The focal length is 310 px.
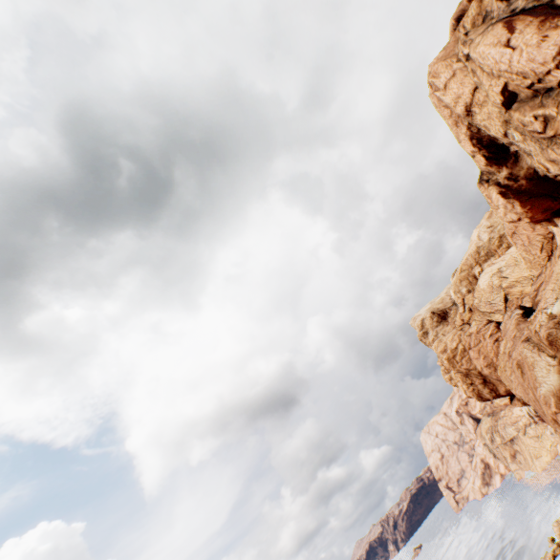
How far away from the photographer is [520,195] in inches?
600

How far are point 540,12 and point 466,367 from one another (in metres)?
58.2

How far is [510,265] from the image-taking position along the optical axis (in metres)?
51.1

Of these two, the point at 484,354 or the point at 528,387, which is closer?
the point at 528,387

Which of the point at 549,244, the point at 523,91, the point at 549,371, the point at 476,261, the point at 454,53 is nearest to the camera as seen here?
the point at 523,91

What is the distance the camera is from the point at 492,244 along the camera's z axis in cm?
5588

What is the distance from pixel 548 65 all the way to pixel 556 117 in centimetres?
202

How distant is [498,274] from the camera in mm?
53186

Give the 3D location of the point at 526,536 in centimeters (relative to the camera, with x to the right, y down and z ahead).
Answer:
(5626, 5663, 6613)

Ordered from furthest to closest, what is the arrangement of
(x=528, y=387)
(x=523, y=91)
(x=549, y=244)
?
(x=549, y=244)
(x=528, y=387)
(x=523, y=91)

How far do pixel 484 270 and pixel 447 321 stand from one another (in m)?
14.5

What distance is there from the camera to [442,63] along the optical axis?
47.1 feet

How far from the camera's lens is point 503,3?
1138 cm

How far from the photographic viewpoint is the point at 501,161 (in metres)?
15.6

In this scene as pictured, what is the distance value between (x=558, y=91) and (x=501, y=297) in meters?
52.0

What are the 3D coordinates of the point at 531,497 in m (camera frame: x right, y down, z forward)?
(67.03, 55.91, 76.71)

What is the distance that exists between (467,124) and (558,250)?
963 centimetres

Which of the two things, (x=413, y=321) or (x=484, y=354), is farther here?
(x=413, y=321)

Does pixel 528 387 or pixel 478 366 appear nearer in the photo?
pixel 528 387

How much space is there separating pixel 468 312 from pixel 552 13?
60.4 meters

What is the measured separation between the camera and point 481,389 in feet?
180

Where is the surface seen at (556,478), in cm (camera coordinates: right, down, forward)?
(6952, 4828, 7217)

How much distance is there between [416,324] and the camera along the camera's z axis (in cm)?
7278
